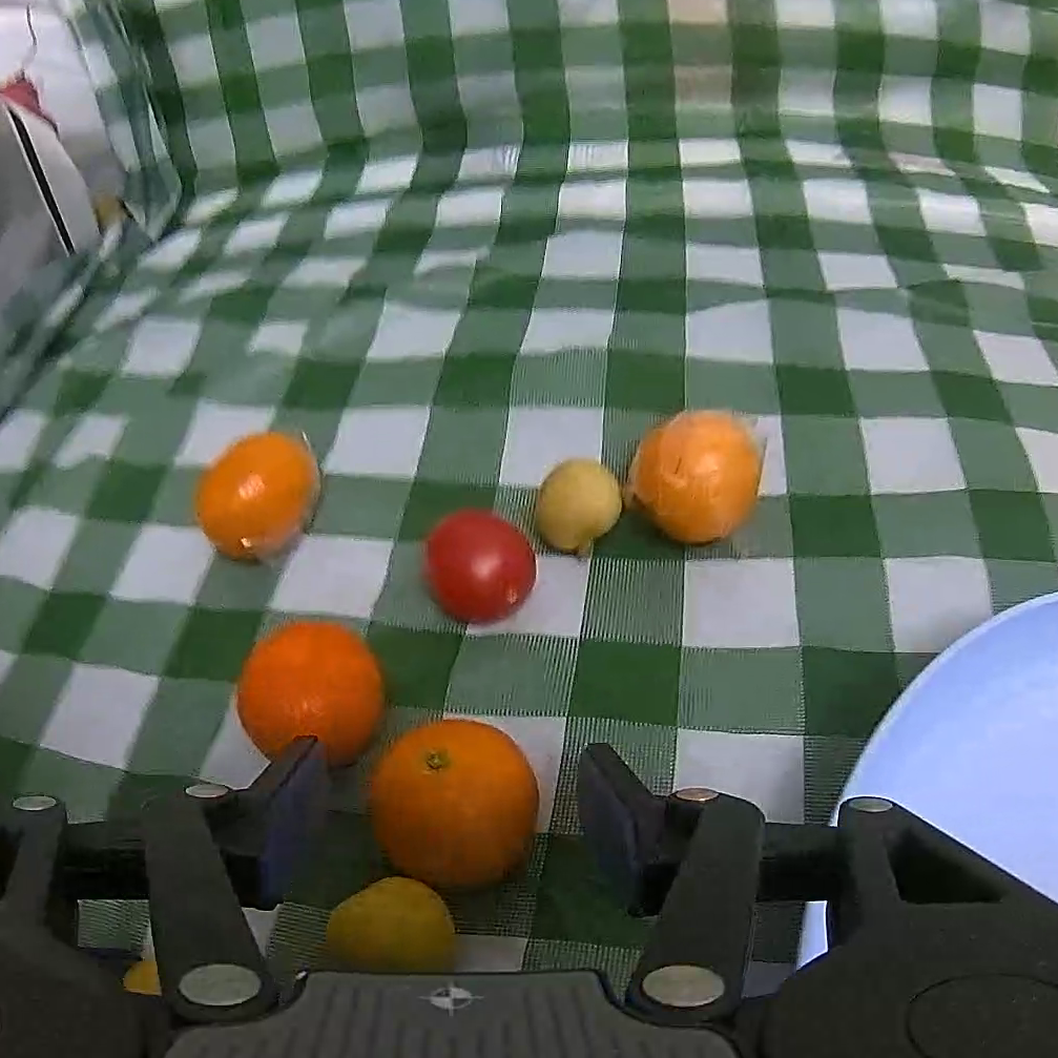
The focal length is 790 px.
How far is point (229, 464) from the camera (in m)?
0.240
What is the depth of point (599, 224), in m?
0.342
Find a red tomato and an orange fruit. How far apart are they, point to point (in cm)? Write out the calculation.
Red tomato: at (480, 563), depth ≈ 21.6 cm
Orange fruit: at (451, 795), depth ≈ 16.3 cm
Difference across the image ≈ 5.1 cm
Depth difference = 21.6 − 16.3 = 5.3 cm
Distance = √(difference across the image² + depth difference²) = √(5.1² + 5.3²) = 7.4 cm
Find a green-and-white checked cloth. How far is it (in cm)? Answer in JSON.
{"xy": [924, 169], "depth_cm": 33.0}
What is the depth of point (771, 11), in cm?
32.7
